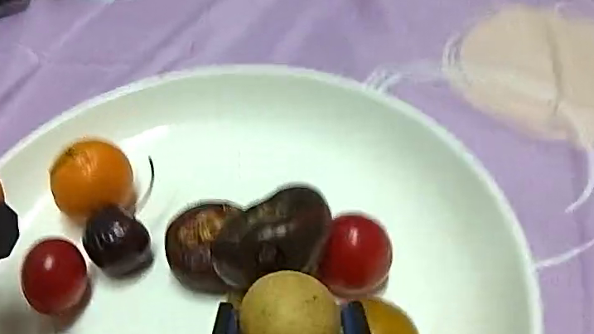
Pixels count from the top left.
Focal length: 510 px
Let's figure out how wide the dark cherry at 118,244 is. Give it in inches.
Answer: Close to 1.2 in.
